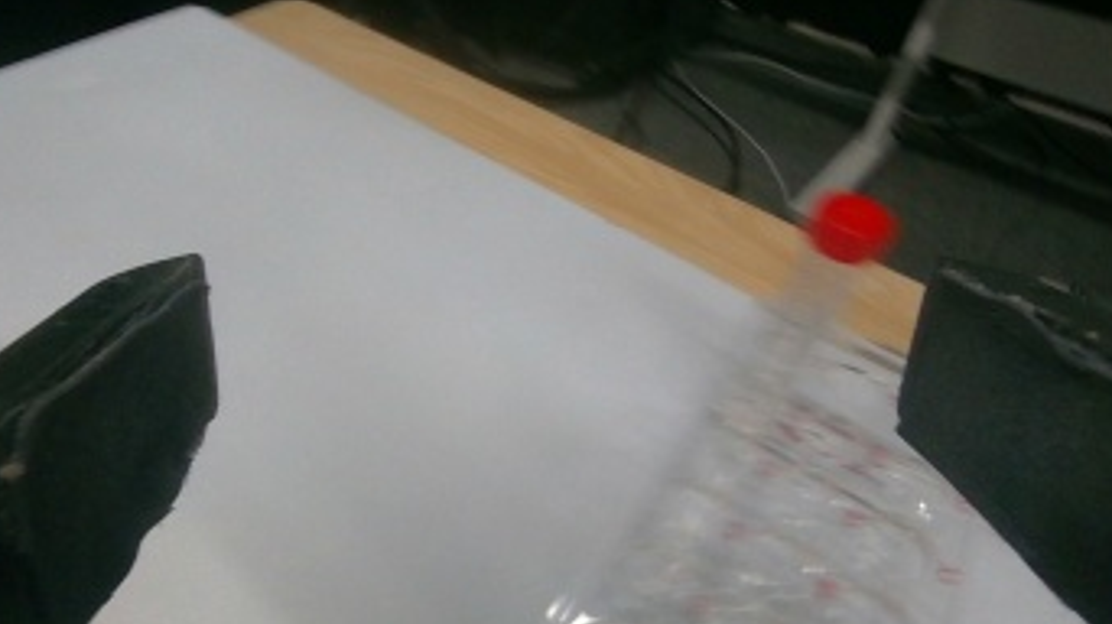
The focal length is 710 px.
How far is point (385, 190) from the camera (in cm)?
40.4
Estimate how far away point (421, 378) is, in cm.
30.6
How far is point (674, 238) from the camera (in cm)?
41.1
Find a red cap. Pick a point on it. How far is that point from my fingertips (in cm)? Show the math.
Where the fingertips would meet: pixel (539, 284), depth ~ 11.2 cm
Red cap: pixel (850, 229), depth ~ 19.6 cm
Forward = object depth - fingertip depth = 19.6 - 11.2 = 8.4 cm
Right of the fingertips ~ 9.3 cm
Down from the fingertips ~ -1.0 cm
Total distance = sqrt(forward**2 + right**2 + down**2) = sqrt(8.4**2 + 9.3**2 + (-1.0)**2) = 12.6 cm
